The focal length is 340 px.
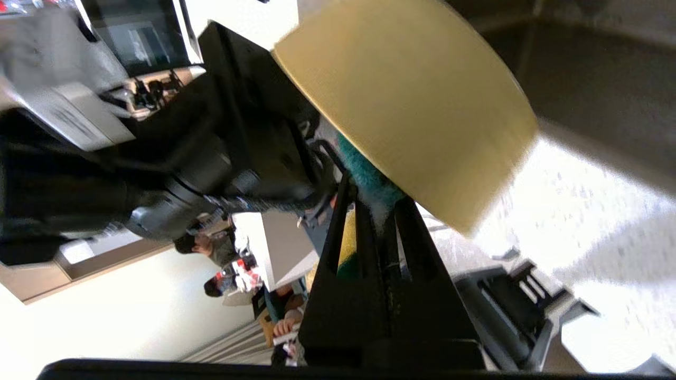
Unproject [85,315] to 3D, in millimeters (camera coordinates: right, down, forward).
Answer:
(-2554, 1244, 3373)

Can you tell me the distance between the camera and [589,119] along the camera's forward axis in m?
0.227

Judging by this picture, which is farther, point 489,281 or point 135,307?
point 135,307

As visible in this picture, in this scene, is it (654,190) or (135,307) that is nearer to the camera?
(654,190)

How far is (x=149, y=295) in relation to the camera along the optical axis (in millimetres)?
3645

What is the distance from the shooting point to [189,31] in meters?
1.180

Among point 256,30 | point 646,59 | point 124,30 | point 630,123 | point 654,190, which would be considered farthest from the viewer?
point 124,30

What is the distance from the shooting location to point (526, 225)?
0.845 ft

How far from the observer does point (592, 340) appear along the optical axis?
931 mm

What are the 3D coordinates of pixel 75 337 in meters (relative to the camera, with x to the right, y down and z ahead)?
(-2.676, 1.478, 3.400)

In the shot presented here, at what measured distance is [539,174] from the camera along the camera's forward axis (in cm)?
23.3

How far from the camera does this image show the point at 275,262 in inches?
66.84

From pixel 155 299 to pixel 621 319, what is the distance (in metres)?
4.253

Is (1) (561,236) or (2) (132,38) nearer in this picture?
(1) (561,236)

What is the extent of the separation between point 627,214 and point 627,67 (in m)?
0.170

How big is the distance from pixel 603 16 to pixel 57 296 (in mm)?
4253

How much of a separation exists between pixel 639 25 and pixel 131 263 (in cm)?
403.4

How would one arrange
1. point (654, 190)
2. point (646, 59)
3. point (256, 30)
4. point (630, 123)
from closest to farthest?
point (654, 190), point (630, 123), point (646, 59), point (256, 30)

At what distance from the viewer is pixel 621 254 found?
205mm

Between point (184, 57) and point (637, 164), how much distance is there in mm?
1385

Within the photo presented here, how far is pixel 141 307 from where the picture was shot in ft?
11.972

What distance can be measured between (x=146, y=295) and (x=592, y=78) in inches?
166.54

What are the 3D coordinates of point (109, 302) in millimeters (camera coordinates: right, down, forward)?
(-2366, 1142, 3450)
